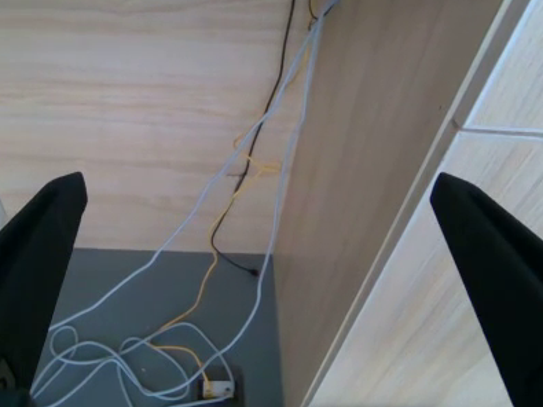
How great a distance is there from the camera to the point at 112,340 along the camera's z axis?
3.482 feet

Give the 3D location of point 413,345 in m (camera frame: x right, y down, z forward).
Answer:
(0.186, 0.190, 0.641)

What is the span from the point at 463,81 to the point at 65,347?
1.01 meters

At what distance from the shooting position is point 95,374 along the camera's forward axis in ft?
3.33

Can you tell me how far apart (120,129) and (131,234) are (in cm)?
33.2

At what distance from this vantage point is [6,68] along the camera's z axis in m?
0.84

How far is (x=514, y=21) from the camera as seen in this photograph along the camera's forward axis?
12.67 inches

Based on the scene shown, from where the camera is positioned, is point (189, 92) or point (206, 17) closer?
point (206, 17)

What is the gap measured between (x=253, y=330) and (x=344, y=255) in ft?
1.79

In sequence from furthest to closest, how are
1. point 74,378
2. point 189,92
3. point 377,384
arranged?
1. point 74,378
2. point 189,92
3. point 377,384

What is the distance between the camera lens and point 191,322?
1112mm

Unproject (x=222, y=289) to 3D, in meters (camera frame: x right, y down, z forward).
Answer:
(-0.127, 0.219, 1.176)

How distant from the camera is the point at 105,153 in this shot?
3.268ft

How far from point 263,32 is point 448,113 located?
51.2cm

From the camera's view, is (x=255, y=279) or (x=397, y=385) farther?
(x=255, y=279)

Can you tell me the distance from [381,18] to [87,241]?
947mm

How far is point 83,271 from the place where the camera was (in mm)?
1165

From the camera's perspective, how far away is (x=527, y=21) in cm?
31.5

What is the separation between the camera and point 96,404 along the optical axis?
0.98 metres

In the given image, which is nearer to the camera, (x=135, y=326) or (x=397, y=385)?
(x=397, y=385)

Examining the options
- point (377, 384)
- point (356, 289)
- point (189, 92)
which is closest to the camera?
point (356, 289)

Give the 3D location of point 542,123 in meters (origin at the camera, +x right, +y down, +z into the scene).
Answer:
(0.202, -0.060, 0.374)

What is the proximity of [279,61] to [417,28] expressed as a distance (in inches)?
16.98
